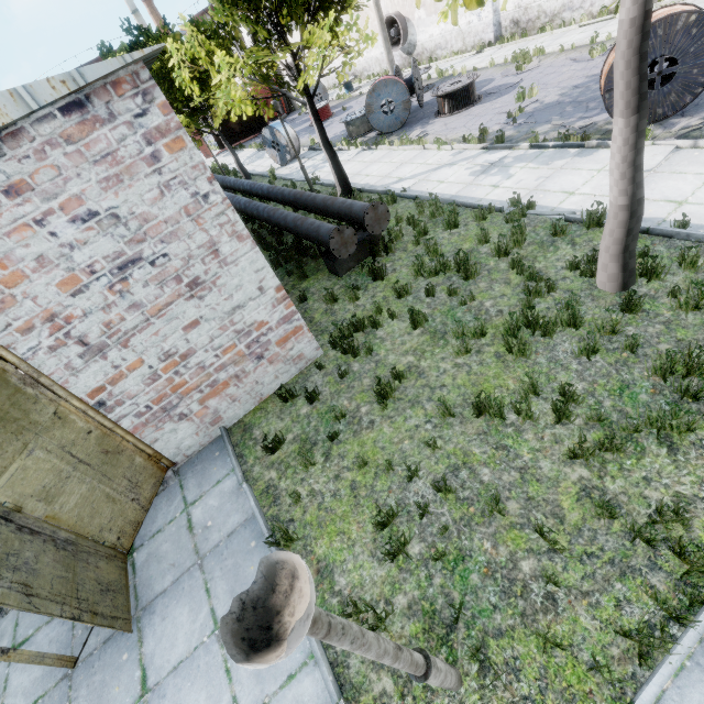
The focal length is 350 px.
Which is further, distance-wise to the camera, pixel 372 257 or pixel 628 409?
pixel 372 257

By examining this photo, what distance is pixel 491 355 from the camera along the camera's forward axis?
5625 mm

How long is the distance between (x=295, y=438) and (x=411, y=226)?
6.25m

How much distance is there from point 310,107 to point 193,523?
463 inches

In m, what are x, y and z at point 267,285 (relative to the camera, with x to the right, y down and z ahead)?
(-1.43, -1.13, 5.98)

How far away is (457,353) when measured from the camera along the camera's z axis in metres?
5.78

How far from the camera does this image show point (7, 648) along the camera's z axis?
400 cm

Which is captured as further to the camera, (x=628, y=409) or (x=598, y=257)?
(x=598, y=257)

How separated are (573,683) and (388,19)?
116 feet

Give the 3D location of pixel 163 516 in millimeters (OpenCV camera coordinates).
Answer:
(-3144, 2741, 5867)

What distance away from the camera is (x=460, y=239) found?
27.1 ft

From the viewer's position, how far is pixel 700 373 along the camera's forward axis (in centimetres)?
428

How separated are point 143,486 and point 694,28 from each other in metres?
13.9

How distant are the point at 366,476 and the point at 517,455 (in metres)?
2.01

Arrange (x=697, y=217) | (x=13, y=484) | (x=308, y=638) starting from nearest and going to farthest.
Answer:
1. (x=308, y=638)
2. (x=13, y=484)
3. (x=697, y=217)

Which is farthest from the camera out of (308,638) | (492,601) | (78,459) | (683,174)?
(683,174)

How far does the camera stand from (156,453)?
6184mm

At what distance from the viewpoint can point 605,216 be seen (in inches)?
257

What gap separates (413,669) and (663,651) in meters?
2.36

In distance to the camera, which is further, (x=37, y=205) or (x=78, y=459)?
(x=78, y=459)

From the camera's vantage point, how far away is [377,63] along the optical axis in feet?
95.7

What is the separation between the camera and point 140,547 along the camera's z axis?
18.4 feet

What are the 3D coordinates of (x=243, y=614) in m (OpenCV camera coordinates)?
(-0.37, 0.89, 1.20)
